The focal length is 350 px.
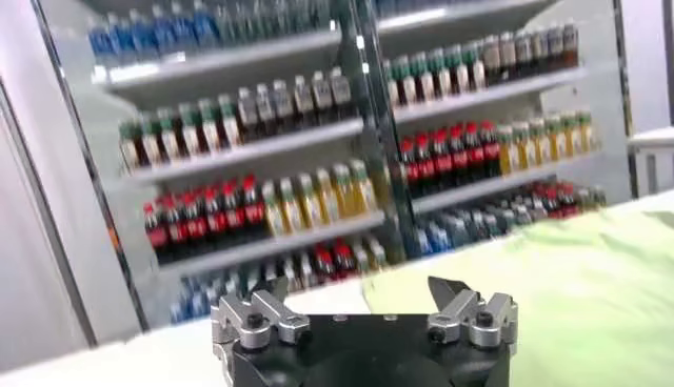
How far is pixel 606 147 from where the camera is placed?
1453 millimetres

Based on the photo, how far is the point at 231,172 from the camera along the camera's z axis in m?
1.557

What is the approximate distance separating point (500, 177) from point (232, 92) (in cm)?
119.8

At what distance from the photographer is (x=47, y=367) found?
55.8 cm

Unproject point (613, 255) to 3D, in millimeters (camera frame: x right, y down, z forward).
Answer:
(413, 84, 515)

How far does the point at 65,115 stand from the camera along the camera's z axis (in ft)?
5.600

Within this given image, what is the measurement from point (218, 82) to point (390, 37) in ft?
2.384

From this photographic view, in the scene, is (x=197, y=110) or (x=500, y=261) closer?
(x=500, y=261)

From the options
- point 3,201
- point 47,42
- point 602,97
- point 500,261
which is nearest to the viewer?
point 500,261

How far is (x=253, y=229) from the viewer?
1327mm

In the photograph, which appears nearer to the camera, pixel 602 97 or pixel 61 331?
pixel 602 97

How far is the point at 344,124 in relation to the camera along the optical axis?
131.0cm

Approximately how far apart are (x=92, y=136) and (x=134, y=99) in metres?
0.316

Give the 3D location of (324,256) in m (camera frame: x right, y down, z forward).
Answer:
(-0.050, 0.227, 1.388)

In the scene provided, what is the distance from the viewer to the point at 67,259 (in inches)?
70.72

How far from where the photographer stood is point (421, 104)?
136.9cm

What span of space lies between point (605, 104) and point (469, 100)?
1.902ft

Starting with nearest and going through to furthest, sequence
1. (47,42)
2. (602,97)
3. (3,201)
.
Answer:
(47,42), (602,97), (3,201)

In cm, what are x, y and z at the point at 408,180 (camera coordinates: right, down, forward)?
(27.8, -7.4, 136.8)

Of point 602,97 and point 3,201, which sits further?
point 3,201

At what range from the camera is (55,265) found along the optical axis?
5.930 feet

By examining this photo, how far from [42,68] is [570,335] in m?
2.264

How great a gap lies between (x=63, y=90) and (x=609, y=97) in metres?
1.989
